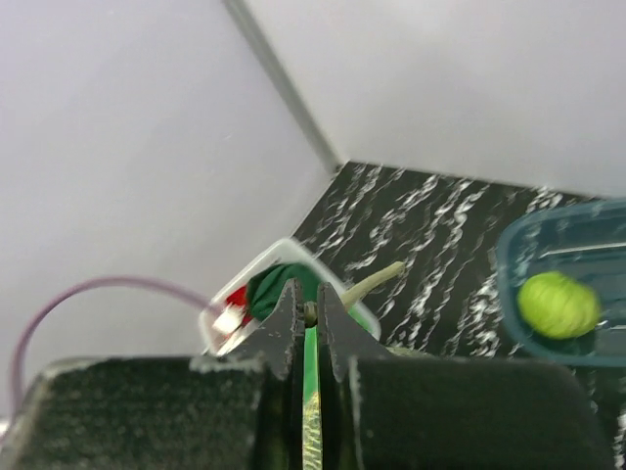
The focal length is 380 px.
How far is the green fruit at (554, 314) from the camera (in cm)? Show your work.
Real size ≈ 8.6 cm
Edges: (544, 335), (572, 279)
Size in pixels = √((572 − 544)² + (335 − 279)²) = 63 px
Distance from the camera = focal length × real size / size in pixels = 380 × 8.6 / 63 = 51.9 cm
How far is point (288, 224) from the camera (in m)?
1.02
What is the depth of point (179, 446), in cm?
3.0
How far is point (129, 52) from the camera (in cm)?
67.9
